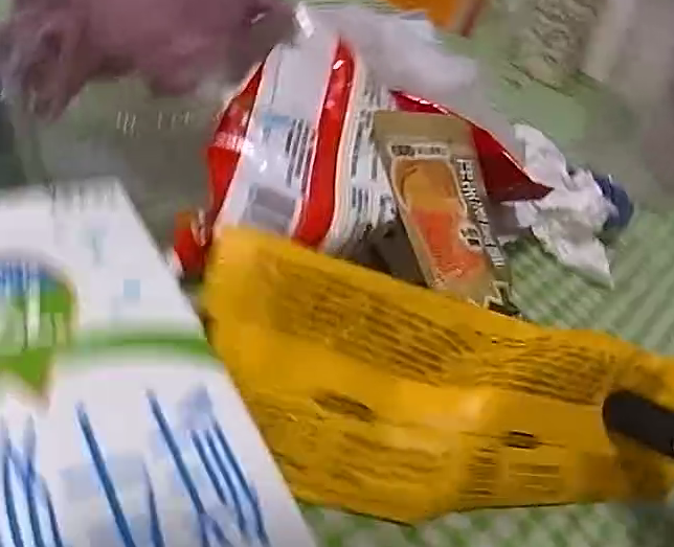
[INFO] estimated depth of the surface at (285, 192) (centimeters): 23.7
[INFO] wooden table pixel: wooden table not found
